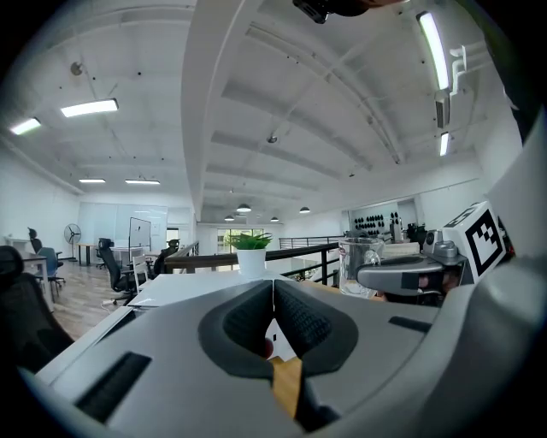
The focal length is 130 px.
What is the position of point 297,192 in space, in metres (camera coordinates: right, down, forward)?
(1.465, -1.418, 7.532)

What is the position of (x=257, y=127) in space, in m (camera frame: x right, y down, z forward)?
(-0.415, -2.416, 3.069)

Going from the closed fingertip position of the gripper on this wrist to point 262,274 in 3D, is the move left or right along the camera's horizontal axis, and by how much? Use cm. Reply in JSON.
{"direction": "left", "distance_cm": 4.7}

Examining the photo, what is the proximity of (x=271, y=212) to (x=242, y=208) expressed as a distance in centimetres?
336.4

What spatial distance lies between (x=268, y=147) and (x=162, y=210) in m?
5.140

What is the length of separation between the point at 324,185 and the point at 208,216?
6.970m

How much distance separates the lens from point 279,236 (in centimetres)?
802.8

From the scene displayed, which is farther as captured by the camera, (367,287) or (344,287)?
(344,287)

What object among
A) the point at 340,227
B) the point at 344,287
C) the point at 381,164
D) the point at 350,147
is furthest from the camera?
the point at 340,227

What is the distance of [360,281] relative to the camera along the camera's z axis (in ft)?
0.447

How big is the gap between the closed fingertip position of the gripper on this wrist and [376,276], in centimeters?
11.6

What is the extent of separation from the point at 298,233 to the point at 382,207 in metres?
4.895

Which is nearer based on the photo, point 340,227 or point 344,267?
point 344,267

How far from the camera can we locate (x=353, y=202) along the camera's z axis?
6.076 metres

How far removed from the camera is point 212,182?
561.6cm

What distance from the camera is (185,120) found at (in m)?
0.914

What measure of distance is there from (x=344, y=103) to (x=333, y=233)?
20.694ft

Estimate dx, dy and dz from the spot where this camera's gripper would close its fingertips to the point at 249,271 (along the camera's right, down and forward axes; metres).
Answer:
(-0.089, 0.139, 0.319)

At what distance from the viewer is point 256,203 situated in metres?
7.686

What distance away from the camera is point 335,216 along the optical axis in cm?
714.5

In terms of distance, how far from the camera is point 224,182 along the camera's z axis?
18.827 feet

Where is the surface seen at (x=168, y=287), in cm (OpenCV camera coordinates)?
(-30.4, 20.8, 28.9)

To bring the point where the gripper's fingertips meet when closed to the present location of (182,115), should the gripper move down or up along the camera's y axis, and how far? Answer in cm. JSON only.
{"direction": "up", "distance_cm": 97.1}

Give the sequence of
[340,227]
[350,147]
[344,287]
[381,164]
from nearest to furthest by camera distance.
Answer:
[344,287], [350,147], [381,164], [340,227]

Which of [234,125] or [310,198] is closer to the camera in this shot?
[234,125]

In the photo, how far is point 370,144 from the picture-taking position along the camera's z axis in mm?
3431

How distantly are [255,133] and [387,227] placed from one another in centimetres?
736.9
